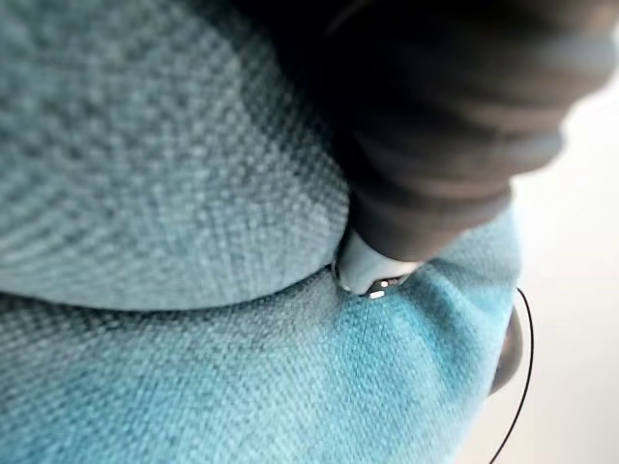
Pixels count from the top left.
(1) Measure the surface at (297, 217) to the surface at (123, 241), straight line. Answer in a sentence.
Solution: A string stretched from the surface at (297, 217) to the surface at (123, 241) would measure 1.3 in.
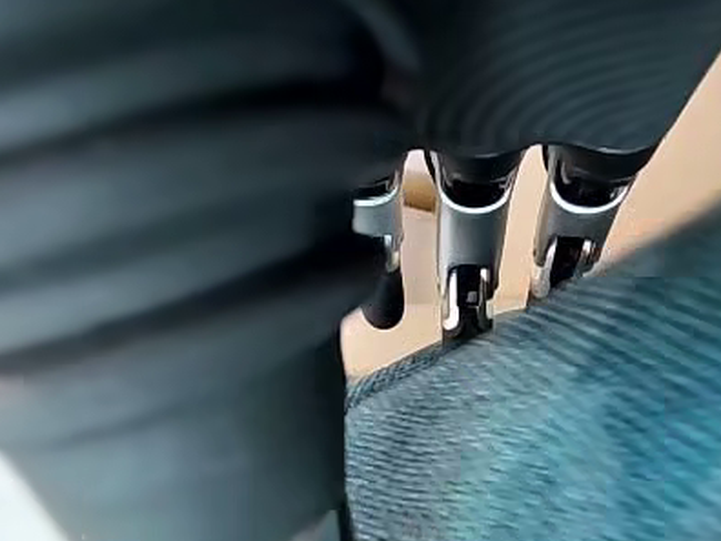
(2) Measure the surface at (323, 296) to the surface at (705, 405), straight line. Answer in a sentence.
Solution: A string stretched from the surface at (323, 296) to the surface at (705, 405) would measure 2.4 in.
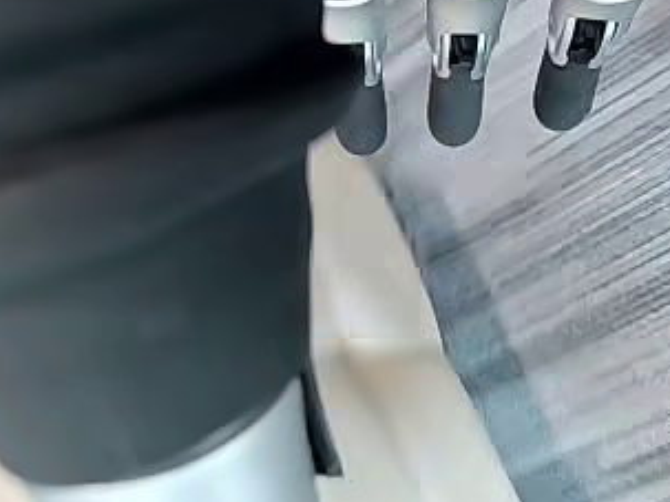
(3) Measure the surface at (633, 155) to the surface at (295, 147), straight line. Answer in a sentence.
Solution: A string stretched from the surface at (633, 155) to the surface at (295, 147) would measure 22.9 in.
